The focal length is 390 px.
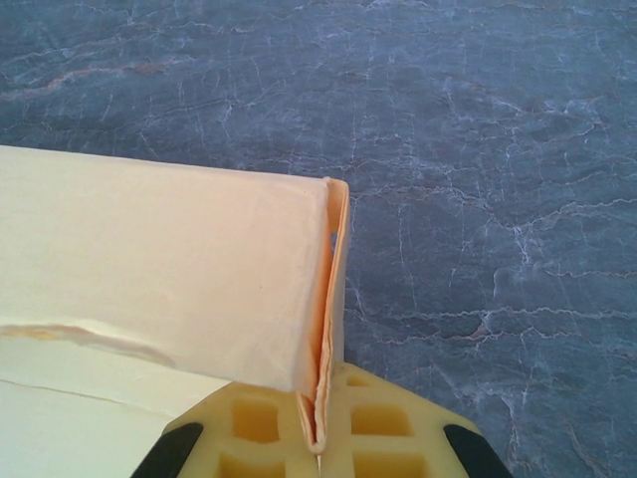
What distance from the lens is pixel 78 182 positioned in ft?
0.31

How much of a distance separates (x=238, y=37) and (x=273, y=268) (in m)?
0.23

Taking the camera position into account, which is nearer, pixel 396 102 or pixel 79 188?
pixel 79 188

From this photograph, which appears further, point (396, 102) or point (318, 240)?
point (396, 102)

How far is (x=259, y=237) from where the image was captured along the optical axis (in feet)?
0.28

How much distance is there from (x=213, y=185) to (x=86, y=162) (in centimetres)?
3.5

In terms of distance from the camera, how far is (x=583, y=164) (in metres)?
0.19

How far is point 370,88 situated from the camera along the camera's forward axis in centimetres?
22.5

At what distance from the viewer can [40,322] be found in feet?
0.27

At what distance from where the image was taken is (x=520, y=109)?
20.8cm

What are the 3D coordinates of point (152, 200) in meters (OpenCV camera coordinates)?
(-0.040, -0.008, 0.092)

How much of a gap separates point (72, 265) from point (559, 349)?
0.17m

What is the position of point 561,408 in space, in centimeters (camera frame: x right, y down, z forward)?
(9.0, 6.5, 14.4)

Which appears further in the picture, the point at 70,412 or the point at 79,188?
the point at 70,412

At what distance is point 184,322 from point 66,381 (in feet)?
0.40

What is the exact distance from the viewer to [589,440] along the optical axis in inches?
5.48

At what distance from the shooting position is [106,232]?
0.09 metres
